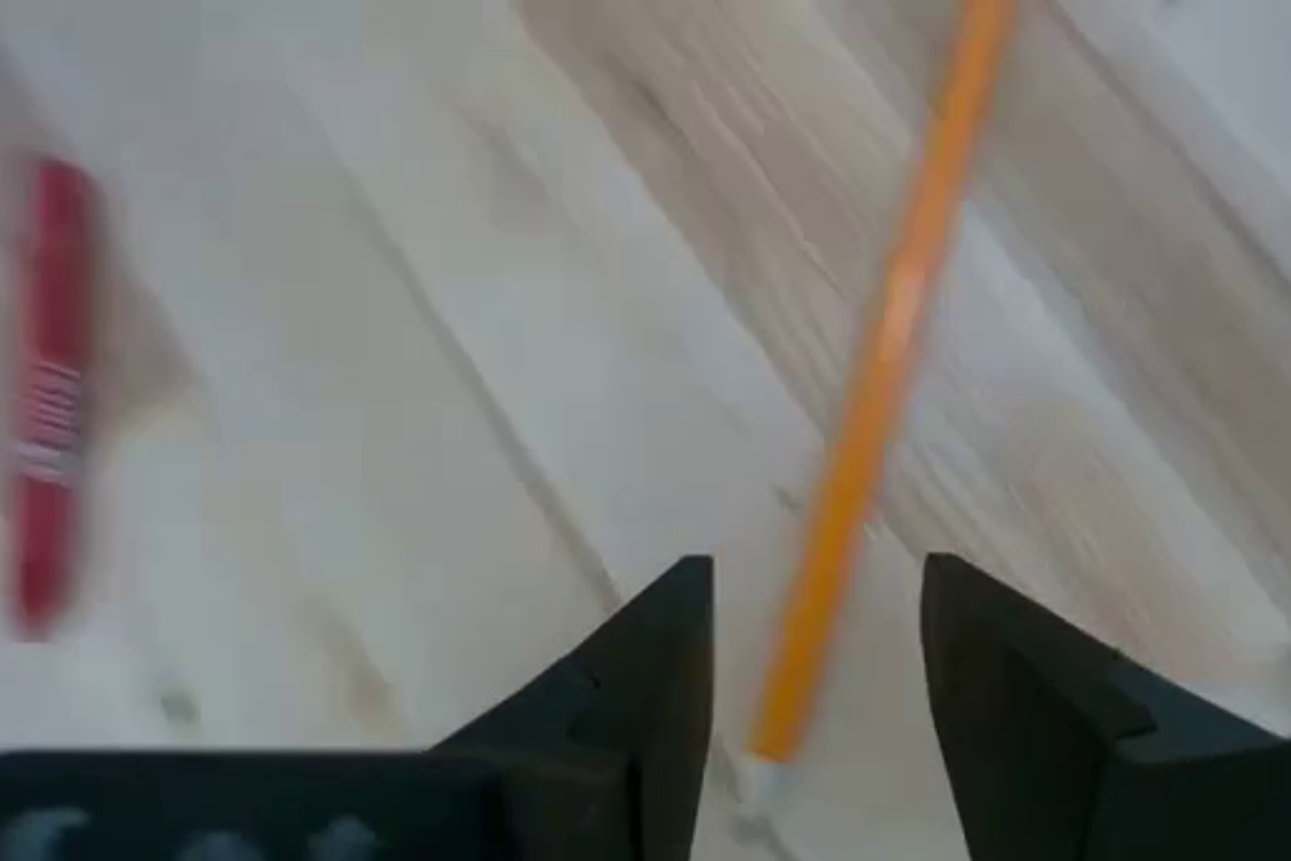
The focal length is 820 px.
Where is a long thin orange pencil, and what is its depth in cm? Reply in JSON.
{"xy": [882, 367], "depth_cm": 13.7}
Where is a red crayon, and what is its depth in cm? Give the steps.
Position in the image: (56, 315)
Endpoints: (38, 637), (64, 163)
Span in pixels = √((64 - 38)² + (637 - 163)²) = 475 px
Real span ≈ 8.8 cm
Depth = focal length · real span / span in pixels = 820 · 8.8 / 475 = 15.2 cm
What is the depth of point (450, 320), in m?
0.14
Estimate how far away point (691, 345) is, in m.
0.14
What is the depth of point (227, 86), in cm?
15.2
